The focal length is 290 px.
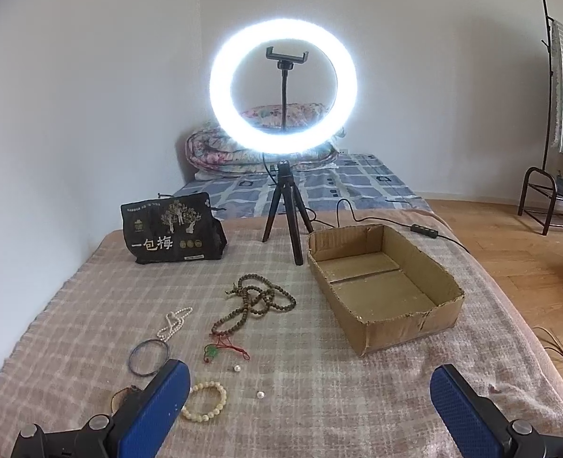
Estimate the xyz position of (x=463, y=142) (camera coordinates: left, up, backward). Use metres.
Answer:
(-1.215, 0.649, -1.653)

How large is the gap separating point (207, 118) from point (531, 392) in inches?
75.57

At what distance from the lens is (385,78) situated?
1569 mm

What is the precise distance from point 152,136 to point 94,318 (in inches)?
33.77

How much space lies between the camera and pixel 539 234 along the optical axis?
4.201ft

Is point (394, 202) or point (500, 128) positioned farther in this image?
point (500, 128)

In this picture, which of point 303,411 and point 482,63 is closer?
point 303,411

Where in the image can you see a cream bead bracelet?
(207,401)

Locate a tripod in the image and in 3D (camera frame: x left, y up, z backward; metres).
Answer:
[284, 86], at (-0.001, 0.259, -0.483)

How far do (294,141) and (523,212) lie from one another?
6.633 feet

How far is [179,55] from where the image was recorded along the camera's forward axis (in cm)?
126.2

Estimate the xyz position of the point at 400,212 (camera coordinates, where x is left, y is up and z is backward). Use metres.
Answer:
(-0.330, 0.054, -0.768)

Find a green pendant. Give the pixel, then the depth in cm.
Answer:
(210, 350), 37.2 cm

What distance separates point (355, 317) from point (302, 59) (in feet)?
1.369

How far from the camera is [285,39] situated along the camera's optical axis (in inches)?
17.02

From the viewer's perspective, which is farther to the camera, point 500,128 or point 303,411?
point 500,128

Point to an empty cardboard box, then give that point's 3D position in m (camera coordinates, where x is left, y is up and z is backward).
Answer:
[383,280], at (-0.176, -0.086, -0.473)

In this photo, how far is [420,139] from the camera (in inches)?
66.99

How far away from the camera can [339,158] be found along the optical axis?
163.0 cm

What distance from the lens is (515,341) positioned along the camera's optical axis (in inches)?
11.53

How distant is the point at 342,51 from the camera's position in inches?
17.33
